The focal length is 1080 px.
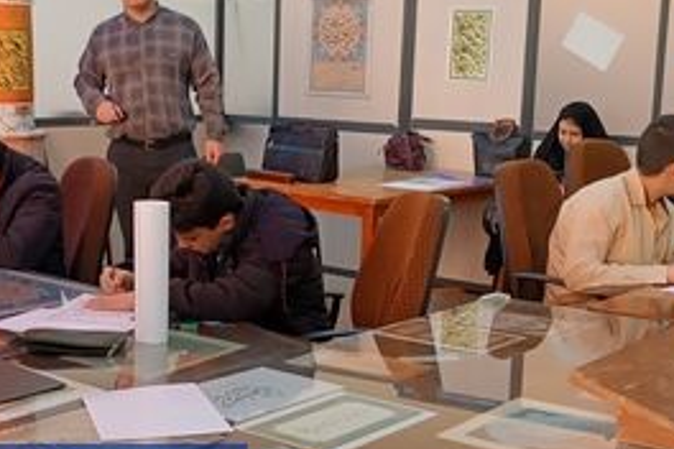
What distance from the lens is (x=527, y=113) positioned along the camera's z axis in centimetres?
529

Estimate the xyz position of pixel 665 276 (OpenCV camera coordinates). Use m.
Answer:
(0.81, 0.13, 2.69)

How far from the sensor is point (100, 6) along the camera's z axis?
5.32 m

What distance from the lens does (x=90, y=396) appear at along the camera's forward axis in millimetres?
1492

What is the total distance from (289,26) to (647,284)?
12.3ft

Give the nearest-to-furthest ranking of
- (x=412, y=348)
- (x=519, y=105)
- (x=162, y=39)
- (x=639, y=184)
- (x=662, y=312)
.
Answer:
(x=412, y=348) → (x=662, y=312) → (x=639, y=184) → (x=162, y=39) → (x=519, y=105)

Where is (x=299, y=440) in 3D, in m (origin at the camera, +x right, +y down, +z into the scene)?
(-0.05, 0.27, 1.32)

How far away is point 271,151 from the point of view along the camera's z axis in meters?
4.92

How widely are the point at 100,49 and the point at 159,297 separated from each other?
272 cm

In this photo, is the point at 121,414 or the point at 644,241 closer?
the point at 121,414

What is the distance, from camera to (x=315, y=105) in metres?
6.04

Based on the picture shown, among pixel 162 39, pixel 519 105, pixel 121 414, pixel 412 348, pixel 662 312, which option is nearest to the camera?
pixel 121 414

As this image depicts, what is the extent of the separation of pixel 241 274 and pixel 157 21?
2.33 m

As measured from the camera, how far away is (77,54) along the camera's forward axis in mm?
5271

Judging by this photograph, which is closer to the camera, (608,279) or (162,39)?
(608,279)

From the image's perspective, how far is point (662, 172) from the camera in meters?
2.80

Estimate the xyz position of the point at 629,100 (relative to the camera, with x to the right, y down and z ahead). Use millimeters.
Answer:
(1329, -562, 4992)

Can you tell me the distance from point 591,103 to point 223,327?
352 cm

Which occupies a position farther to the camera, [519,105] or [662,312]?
[519,105]

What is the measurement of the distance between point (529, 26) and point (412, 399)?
3.96m

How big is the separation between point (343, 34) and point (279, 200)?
11.8 feet

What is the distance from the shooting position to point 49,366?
1664 millimetres

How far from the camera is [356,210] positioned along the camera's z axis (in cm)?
428
